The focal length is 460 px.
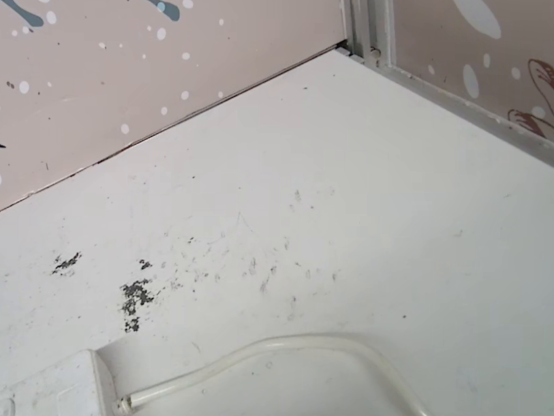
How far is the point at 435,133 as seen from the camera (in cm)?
39.5

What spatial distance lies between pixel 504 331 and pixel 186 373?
6.66 inches

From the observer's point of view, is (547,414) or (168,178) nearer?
(547,414)

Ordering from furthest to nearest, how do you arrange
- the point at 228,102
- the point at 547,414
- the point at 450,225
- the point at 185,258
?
the point at 228,102
the point at 185,258
the point at 450,225
the point at 547,414

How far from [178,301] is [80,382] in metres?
0.091

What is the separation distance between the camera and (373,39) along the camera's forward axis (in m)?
0.575

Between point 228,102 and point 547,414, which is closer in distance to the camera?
point 547,414

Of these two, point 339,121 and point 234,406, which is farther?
point 339,121

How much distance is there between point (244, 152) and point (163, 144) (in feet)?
0.333

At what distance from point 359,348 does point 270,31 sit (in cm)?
39.2

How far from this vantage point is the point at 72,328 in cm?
31.1

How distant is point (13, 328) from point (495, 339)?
0.318m

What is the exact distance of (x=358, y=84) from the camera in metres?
0.478

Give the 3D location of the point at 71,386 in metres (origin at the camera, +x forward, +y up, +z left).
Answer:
(0.236, -0.095, 0.115)

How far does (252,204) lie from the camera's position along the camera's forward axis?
0.377 m

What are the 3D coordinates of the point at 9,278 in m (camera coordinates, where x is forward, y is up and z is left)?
(0.367, -0.058, 0.239)

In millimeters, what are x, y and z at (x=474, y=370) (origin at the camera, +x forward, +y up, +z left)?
(247, -75, -92)

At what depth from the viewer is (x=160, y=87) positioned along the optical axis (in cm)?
52.4

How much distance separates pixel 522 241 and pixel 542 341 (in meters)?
0.065

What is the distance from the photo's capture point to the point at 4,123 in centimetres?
46.4

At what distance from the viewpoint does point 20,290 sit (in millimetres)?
353

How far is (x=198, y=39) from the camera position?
0.519 meters

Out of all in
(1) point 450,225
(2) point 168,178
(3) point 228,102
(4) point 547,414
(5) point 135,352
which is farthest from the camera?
(3) point 228,102
